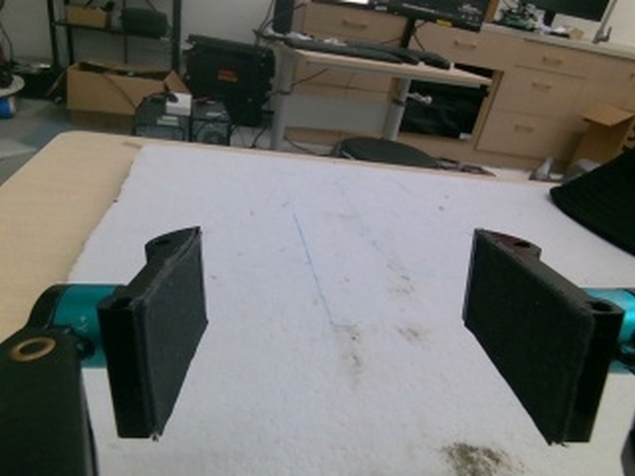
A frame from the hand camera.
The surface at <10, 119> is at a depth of 2.11 m.
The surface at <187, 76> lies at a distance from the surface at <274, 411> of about 2.69 m.
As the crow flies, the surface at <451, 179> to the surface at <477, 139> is 2.72 m.
